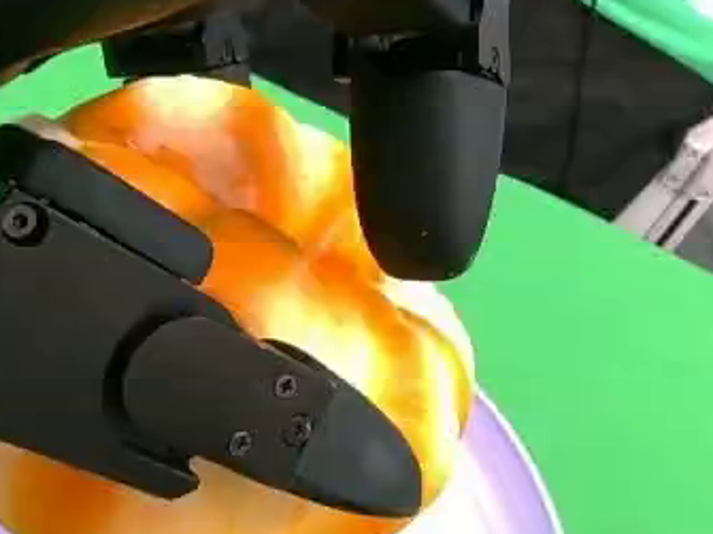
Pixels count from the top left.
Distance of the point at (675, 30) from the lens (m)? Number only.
0.904

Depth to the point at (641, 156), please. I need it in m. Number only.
1.005

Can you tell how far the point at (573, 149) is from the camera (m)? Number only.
1.005

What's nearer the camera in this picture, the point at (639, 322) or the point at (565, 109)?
point at (639, 322)

